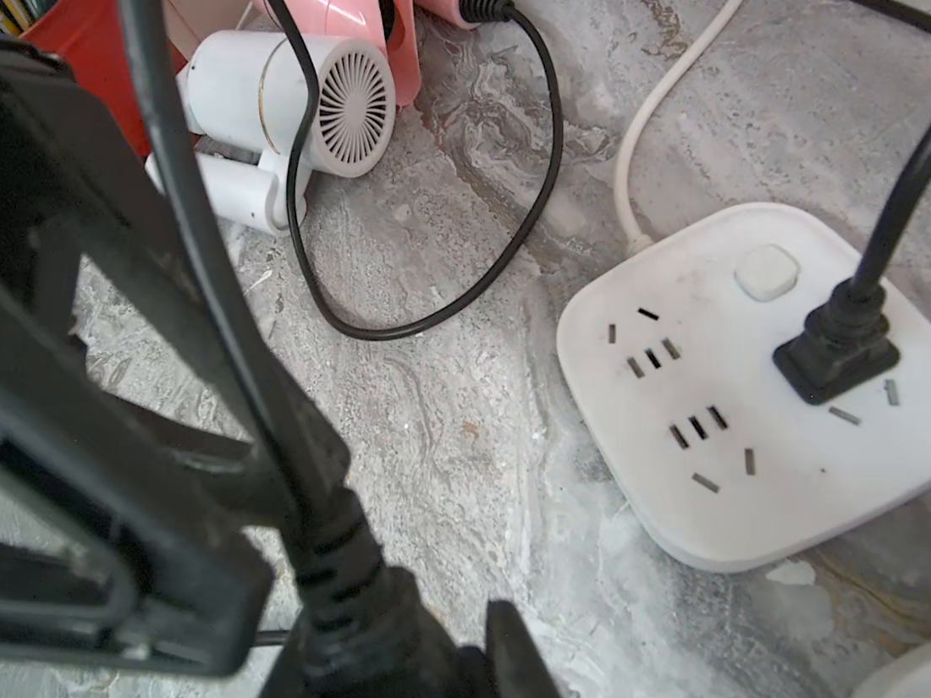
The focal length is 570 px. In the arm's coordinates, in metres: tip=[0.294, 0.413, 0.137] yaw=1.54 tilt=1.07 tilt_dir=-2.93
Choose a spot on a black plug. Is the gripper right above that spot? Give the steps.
Black plug: pixel (381, 680)
Going straight down, the gripper lands at: (416, 634)
Error right in the picture ≈ 0.007 m, after correcting for the viewing angle (in raw pixels, the point is left of the landing spot)
Error up in the picture ≈ -0.007 m
Picture right, in the arm's axes = (cos(yaw), sin(yaw)) = (cos(1.54), sin(1.54)) = (0.031, 1.000)
Picture up, in the arm's axes = (-sin(yaw), cos(yaw)) = (-1.000, 0.031)
Move = error right × picture right + error up × picture up = 0.007 × (0.031, 1.000) + (-0.007) × (-1.000, 0.031) = (0.007, 0.007) m
Target = tip + move = (0.294, 0.413) + (0.007, 0.007) = (0.301, 0.420) m
Distance to move = √(0.007² + 0.007²) = 0.010 m
Lined up (within 0.02 m)? 0.010 < 0.02, so yes
